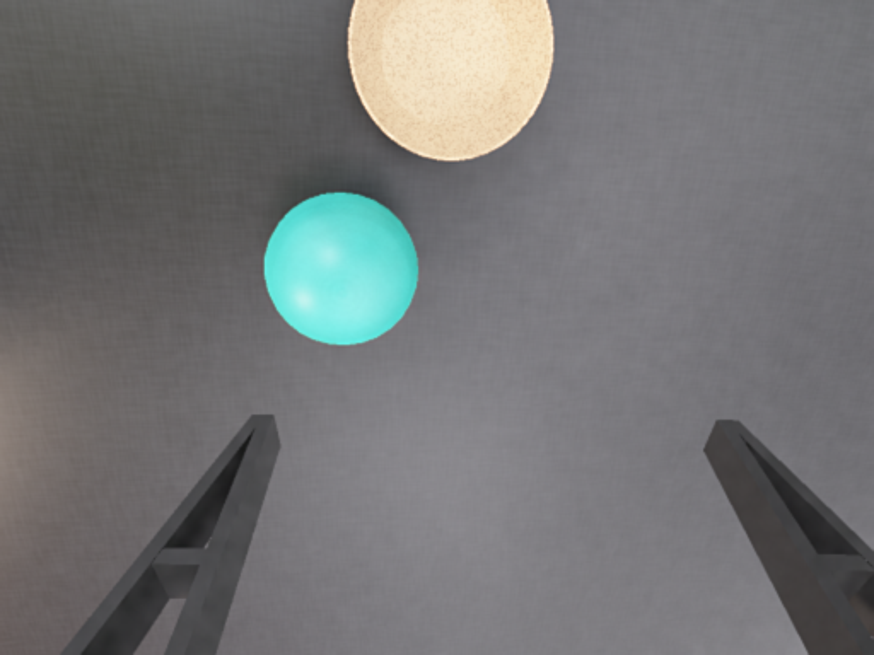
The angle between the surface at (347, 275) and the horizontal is 12 degrees.
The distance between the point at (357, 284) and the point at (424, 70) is 105 millimetres.
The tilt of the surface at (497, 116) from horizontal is 51 degrees.
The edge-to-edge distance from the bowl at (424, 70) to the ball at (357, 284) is 26 millimetres.
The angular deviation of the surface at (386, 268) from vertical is 54 degrees.
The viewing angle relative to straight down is 24 degrees.
